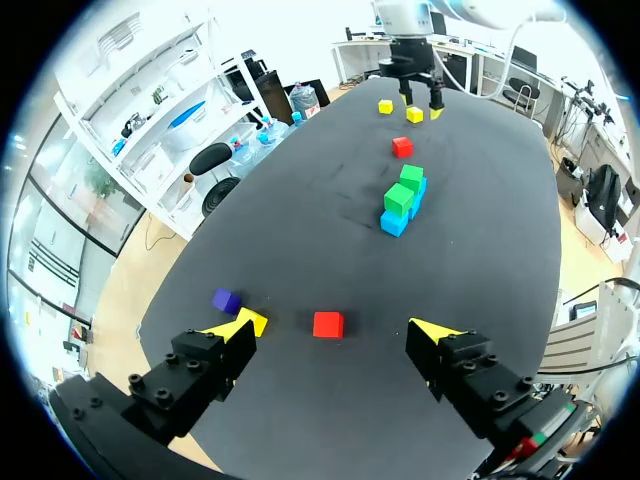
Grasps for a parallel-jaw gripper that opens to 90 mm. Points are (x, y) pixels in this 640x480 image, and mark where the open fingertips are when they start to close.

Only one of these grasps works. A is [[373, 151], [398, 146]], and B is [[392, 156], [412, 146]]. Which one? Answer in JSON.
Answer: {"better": "B", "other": "finger_hits_object"}

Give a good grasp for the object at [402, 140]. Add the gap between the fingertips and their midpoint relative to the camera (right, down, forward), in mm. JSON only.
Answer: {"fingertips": [[390, 153], [413, 148]], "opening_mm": 55, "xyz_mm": [145, -188, 374]}

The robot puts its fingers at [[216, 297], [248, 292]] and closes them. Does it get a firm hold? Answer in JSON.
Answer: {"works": true}

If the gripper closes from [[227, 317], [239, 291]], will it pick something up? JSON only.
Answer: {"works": true}

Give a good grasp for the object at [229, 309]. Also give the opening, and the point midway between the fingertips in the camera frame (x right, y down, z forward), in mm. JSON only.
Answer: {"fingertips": [[225, 319], [235, 287]], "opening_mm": 55, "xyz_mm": [-158, 94, 299]}

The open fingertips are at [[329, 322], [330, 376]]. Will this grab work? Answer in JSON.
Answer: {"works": false, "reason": "finger_hits_object"}

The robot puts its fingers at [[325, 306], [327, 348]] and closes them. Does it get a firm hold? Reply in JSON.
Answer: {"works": true}

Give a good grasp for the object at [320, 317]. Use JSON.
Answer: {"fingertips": [[311, 326], [351, 327]]}

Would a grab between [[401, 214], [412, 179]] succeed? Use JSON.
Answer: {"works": false, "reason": "finger_hits_object"}

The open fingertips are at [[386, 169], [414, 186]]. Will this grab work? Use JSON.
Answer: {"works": false, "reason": "finger_hits_object"}

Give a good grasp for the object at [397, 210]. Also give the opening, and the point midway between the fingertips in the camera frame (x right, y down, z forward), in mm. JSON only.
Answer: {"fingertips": [[386, 186], [428, 206]], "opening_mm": 73, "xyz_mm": [114, -72, 292]}

